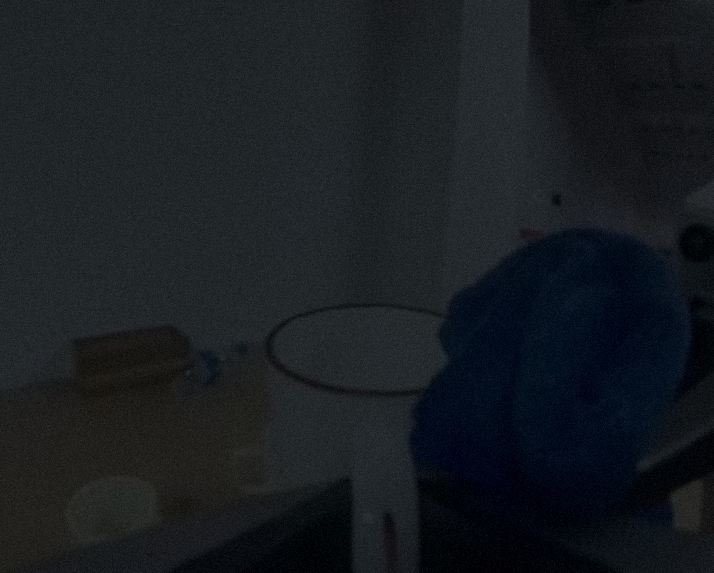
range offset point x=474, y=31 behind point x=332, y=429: 92.9cm.
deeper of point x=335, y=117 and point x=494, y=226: Point x=494, y=226.
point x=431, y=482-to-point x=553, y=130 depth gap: 212.2cm.
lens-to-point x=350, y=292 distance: 118.8cm.
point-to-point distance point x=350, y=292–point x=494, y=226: 56.7cm.
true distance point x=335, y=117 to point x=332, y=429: 105.6cm.
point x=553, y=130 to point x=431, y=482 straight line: 268.5cm.
